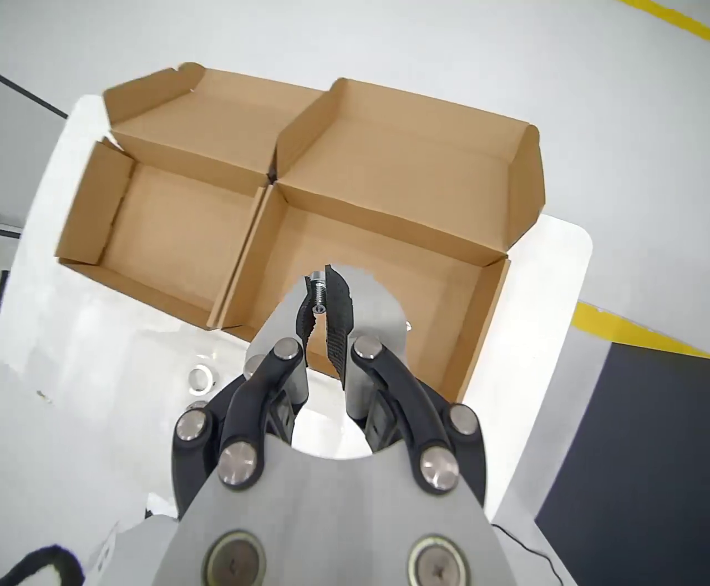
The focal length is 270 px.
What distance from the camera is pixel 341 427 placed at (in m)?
0.390

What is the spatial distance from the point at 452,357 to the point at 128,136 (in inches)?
23.67

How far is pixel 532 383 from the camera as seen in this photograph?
1.149ft

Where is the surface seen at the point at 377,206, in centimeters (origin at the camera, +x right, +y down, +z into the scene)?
(4.7, -9.8, 33.8)

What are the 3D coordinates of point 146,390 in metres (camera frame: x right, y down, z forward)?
(-0.325, 0.181, 0.443)

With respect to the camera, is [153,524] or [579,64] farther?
[579,64]

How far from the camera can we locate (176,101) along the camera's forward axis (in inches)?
19.74

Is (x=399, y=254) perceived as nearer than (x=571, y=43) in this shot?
Yes

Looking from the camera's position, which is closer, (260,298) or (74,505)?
(260,298)

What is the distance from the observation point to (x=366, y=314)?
98 millimetres

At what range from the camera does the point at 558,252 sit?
357mm

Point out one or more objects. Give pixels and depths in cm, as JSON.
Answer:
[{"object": "small silver bolt", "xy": [318, 285], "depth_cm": 12.8}]

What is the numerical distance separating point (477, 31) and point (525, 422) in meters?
0.957

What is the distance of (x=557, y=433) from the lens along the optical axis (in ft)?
2.412

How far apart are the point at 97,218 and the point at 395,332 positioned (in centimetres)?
57.6

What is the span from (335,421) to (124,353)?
382 mm

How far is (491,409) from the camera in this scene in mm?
357

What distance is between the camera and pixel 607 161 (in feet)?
2.111
